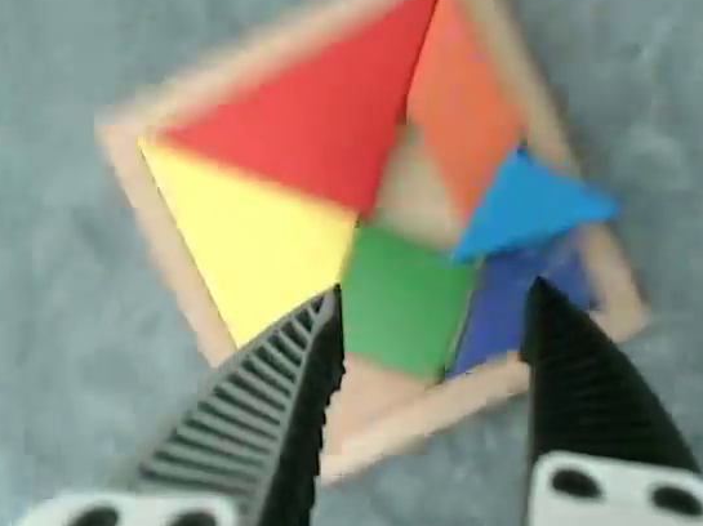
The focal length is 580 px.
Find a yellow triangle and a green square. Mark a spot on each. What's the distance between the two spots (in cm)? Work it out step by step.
Yellow triangle: pixel (267, 244), depth: about 16.8 cm
Green square: pixel (405, 293), depth: about 16.8 cm
Offset across the image: about 4.2 cm
Depth offset = 16.8 - 16.8 = 0.0 cm
Distance = sqrt(offset across the image^2 + depth offset^2) = sqrt(4.2^2 + 0.0^2) = 4.2 cm
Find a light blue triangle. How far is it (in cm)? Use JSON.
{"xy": [530, 203], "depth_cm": 14.9}
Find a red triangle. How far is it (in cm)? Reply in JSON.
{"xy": [310, 128], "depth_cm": 16.6}
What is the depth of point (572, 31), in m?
0.169
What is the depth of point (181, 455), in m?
0.081
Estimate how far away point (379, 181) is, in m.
0.169
